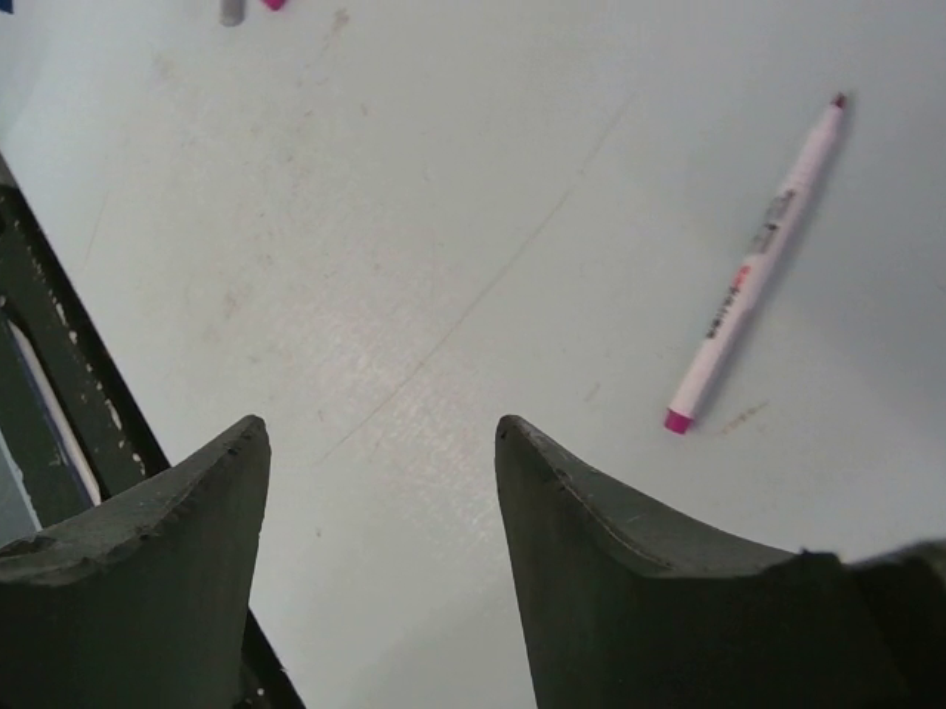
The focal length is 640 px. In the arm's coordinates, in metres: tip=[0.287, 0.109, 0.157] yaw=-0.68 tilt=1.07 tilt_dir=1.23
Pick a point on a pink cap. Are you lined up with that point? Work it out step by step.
Pink cap: at (679, 421)
Going straight down, the gripper lands at: (564, 420)
Error right in the picture ~ 0.047 m
Error up in the picture ~ -0.001 m
Picture right, in the arm's axes = (cos(yaw), sin(yaw)) = (cos(-0.68), sin(-0.68)) = (0.778, -0.629)
Picture up, in the arm's axes = (-sin(yaw), cos(yaw)) = (0.629, 0.778)
Move = error right * picture right + error up * picture up = 0.047 * (0.778, -0.629) + (-0.001) * (0.629, 0.778) = (0.036, -0.030) m
New position = tip + move = (0.287, 0.109) + (0.036, -0.030) = (0.323, 0.079) m
Length of the move = sqrt(0.036**2 + (-0.030)**2) = 0.047 m
Lined up (within 0.02 m)? 0.047 >= 0.02, so no
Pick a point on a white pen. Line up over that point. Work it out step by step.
White pen: at (788, 206)
Going straight down, the gripper lands at: (564, 420)
Error right in the picture ~ 0.088 m
Error up in the picture ~ 0.077 m
Picture right, in the arm's axes = (cos(yaw), sin(yaw)) = (cos(-0.68), sin(-0.68)) = (0.778, -0.629)
Picture up, in the arm's axes = (-sin(yaw), cos(yaw)) = (0.629, 0.778)
Move = error right * picture right + error up * picture up = 0.088 * (0.778, -0.629) + 0.077 * (0.629, 0.778) = (0.117, 0.005) m
New position = tip + move = (0.287, 0.109) + (0.117, 0.005) = (0.404, 0.114) m
Length of the move = sqrt(0.117**2 + 0.005**2) = 0.117 m
Already lined up (within 0.02 m)? 0.117 >= 0.02, so no
